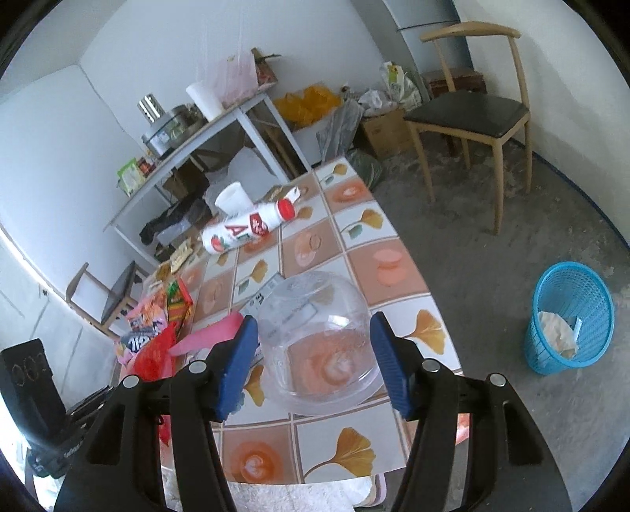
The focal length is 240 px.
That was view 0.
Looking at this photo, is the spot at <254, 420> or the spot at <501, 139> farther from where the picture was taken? The spot at <501, 139>
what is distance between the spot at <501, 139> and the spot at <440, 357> 61.1 centimeters
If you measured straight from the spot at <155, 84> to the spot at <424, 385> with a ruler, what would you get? 271.0 centimeters
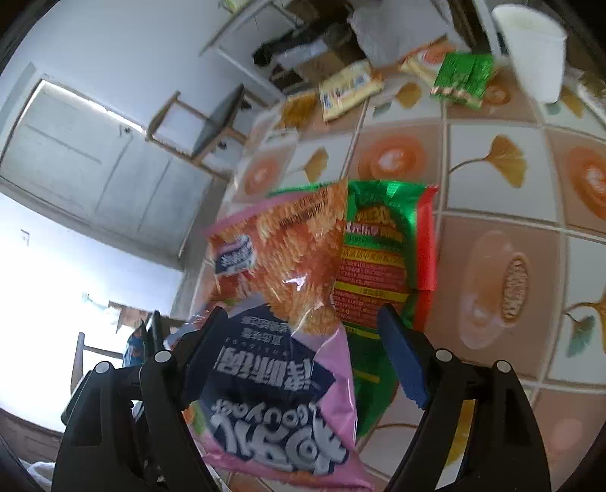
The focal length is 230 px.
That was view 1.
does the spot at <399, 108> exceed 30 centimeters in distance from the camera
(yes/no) No
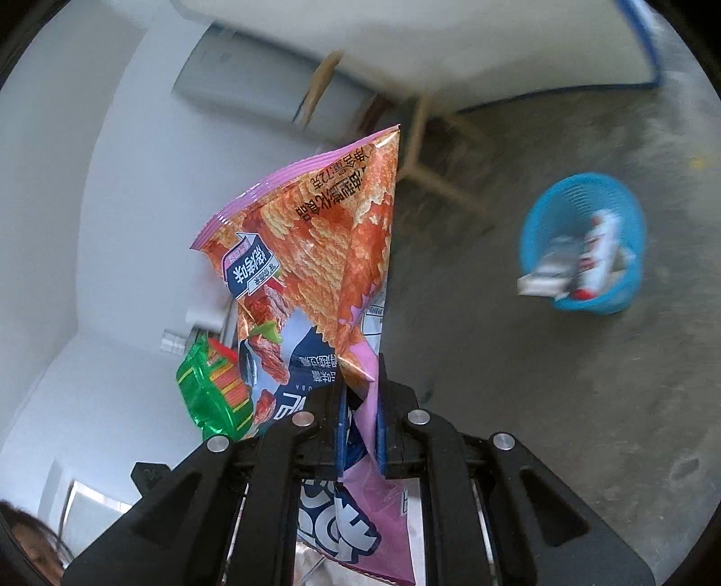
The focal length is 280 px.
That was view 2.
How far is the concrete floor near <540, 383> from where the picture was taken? 52.7 centimeters
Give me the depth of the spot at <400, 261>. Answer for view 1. 13.8 centimeters
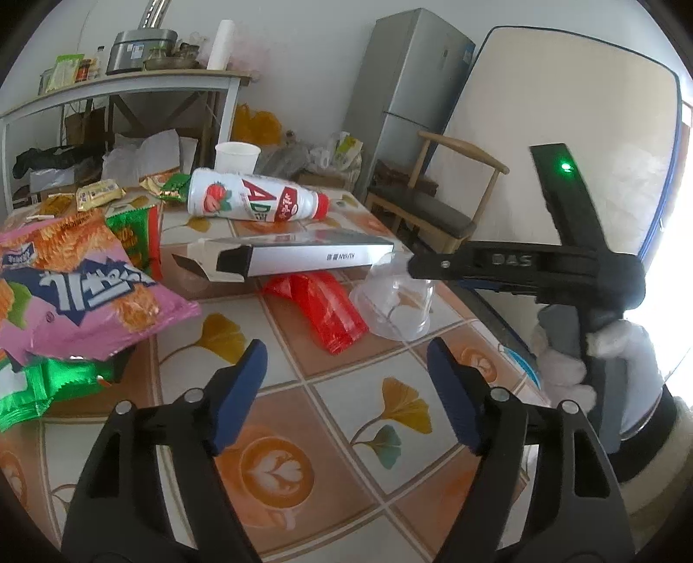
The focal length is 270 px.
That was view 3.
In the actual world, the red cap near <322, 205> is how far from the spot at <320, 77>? 195.3 centimeters
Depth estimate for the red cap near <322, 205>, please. 37.1 centimeters
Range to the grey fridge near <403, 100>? 144.8 centimeters
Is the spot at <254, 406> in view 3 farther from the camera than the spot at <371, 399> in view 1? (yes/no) Yes
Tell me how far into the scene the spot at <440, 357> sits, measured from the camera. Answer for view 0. 19.1 centimeters
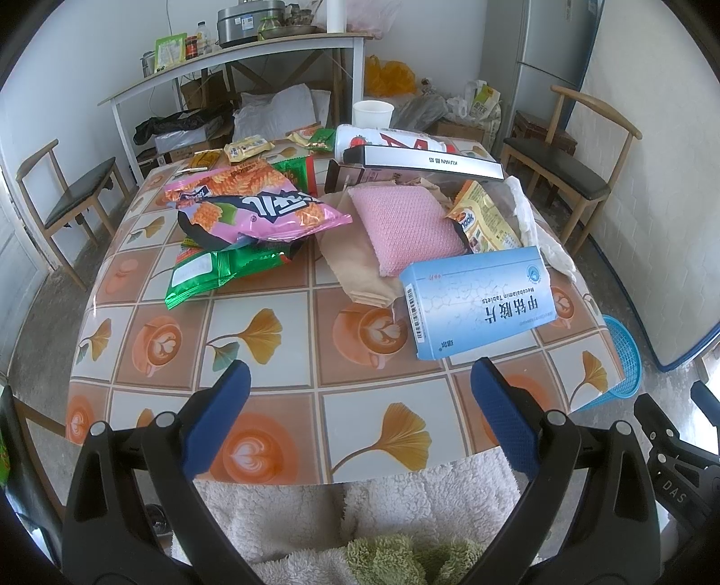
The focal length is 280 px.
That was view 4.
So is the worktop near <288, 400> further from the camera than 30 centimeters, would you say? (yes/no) No
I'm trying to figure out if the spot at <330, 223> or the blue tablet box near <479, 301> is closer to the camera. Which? The blue tablet box near <479, 301>
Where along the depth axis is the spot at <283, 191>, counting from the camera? 25.8 centimeters
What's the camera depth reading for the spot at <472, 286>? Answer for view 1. 11.0 centimeters
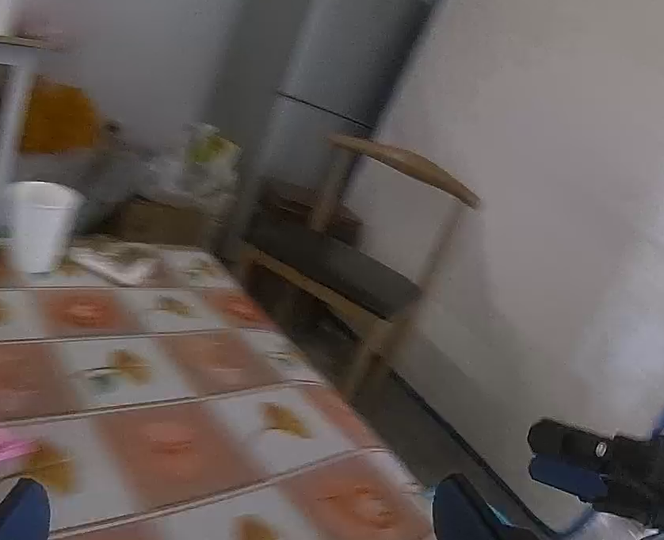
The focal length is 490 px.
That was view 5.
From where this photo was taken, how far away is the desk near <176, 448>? 30.4 centimeters
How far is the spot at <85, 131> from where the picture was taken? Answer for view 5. 162.3 centimeters
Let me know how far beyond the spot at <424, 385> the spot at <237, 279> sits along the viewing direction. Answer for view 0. 34.5 centimeters
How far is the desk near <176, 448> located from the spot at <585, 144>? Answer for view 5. 144.4 centimeters
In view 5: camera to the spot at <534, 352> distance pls 133.4 centimeters
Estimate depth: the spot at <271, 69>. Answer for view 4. 144.1 centimeters
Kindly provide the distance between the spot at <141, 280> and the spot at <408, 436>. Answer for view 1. 175.4 centimeters
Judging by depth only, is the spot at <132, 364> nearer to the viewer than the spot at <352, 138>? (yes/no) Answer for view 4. Yes
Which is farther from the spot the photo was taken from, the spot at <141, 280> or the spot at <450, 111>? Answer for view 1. The spot at <141, 280>
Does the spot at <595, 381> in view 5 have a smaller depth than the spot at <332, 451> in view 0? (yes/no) No
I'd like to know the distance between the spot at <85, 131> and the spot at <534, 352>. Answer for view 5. 170.9 centimeters
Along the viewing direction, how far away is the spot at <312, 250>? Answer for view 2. 12.0 centimeters
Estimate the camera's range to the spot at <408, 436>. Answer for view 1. 9.8 centimeters
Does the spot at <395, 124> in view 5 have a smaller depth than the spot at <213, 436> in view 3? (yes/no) No
